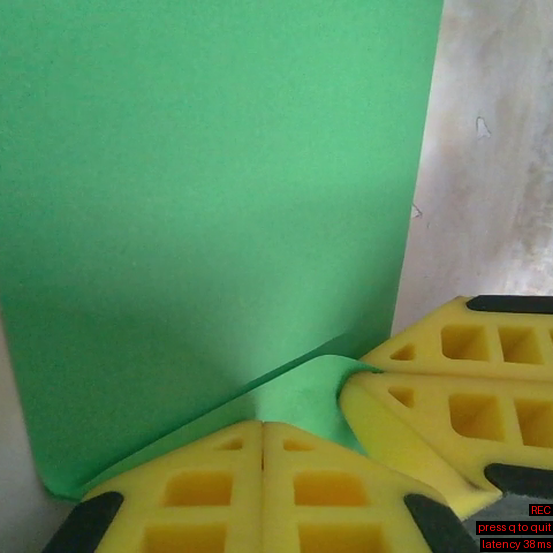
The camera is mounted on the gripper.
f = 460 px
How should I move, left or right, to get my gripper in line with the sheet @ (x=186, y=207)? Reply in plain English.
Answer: The sheet @ (x=186, y=207)? left.
